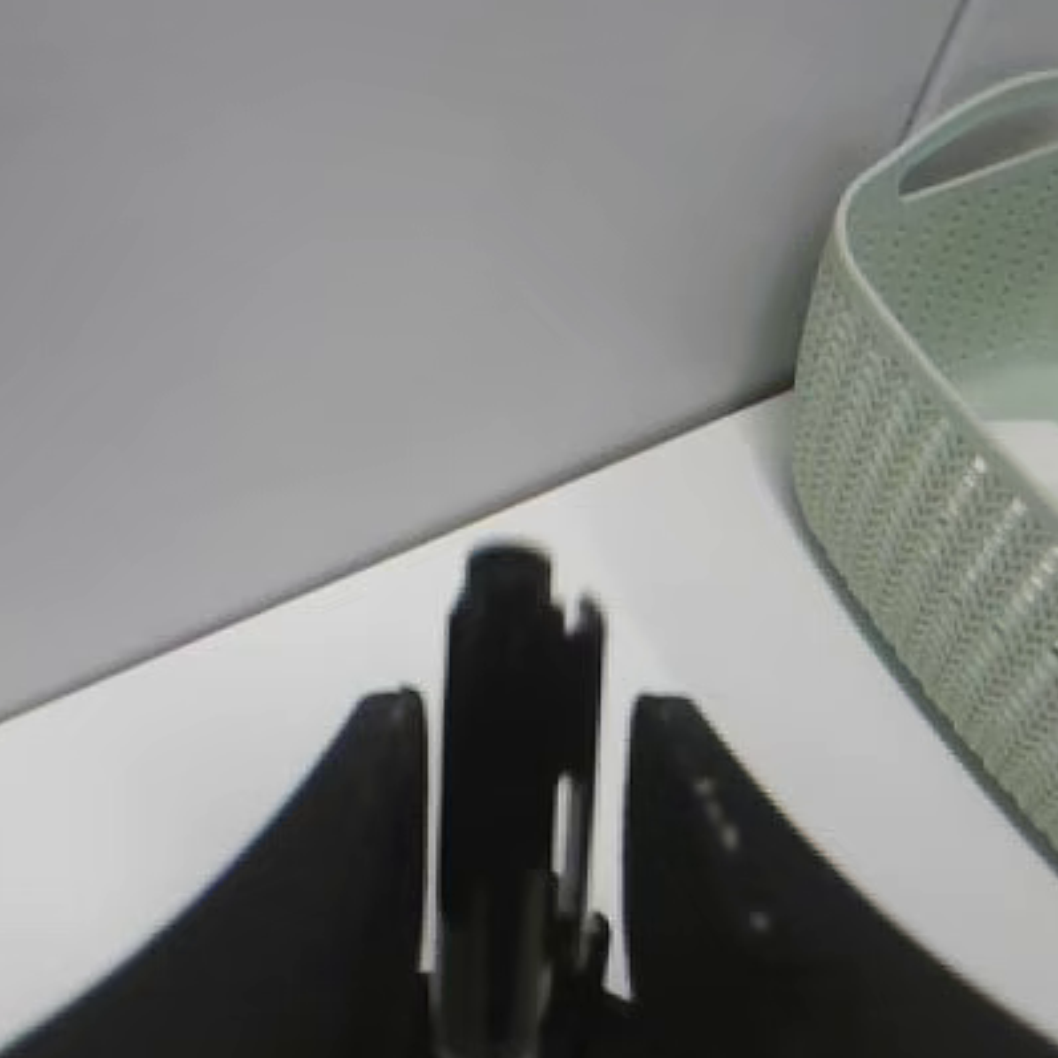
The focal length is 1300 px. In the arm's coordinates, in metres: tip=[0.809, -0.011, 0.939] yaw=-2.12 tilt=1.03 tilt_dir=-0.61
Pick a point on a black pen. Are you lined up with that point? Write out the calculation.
Black pen: at (509, 780)
Going straight down, the gripper lands at: (520, 779)
Error right in the picture ≈ -0.002 m
Error up in the picture ≈ -0.004 m
Picture right, in the arm's axes = (cos(yaw), sin(yaw)) = (cos(-2.12), sin(-2.12)) = (-0.522, -0.853)
Picture up, in the arm's axes = (-sin(yaw), cos(yaw)) = (0.853, -0.522)
Move = error right × picture right + error up × picture up = -0.002 × (-0.522, -0.853) + (-0.004) × (0.853, -0.522) = (-0.002, 0.004) m
New position = tip + move = (0.809, -0.011) + (-0.002, 0.004) = (0.807, -0.007) m
Distance to move = √((-0.002)² + 0.004²) = 0.004 m
Lined up (within 0.02 m)? 0.004 < 0.02, so yes
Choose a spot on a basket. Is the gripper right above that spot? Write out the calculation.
Basket: at (1027, 620)
Going straight down, the gripper lands at: (520, 779)
Error right in the picture ≈ 0.107 m
Error up in the picture ≈ 0.076 m
Picture right, in the arm's axes = (cos(yaw), sin(yaw)) = (cos(-2.12), sin(-2.12)) = (-0.522, -0.853)
Picture up, in the arm's axes = (-sin(yaw), cos(yaw)) = (0.853, -0.522)
Move = error right × picture right + error up × picture up = 0.107 × (-0.522, -0.853) + 0.076 × (0.853, -0.522) = (0.009, -0.131) m
New position = tip + move = (0.809, -0.011) + (0.009, -0.131) = (0.818, -0.142) m
Distance to move = √(0.009² + (-0.131)²) = 0.131 m
Lined up (within 0.02 m)? 0.131 ≥ 0.02, so no
